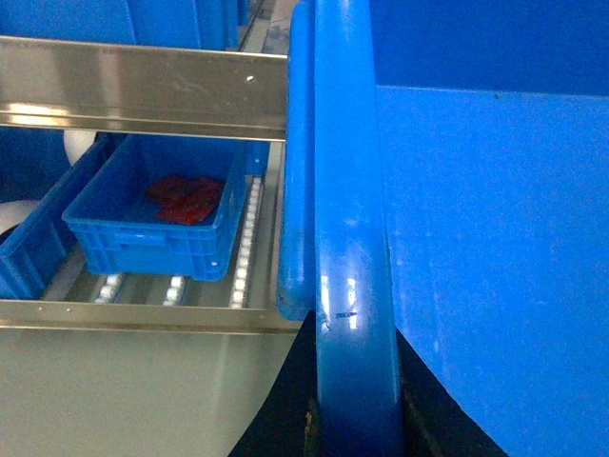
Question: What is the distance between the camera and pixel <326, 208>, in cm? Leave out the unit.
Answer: 8

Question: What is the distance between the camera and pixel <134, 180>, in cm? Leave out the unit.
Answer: 99

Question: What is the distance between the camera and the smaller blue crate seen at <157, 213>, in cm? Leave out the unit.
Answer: 97

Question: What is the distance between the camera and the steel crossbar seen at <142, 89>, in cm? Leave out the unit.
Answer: 44

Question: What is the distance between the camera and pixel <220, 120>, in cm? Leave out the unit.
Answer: 47

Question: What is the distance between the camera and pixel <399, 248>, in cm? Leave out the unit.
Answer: 25

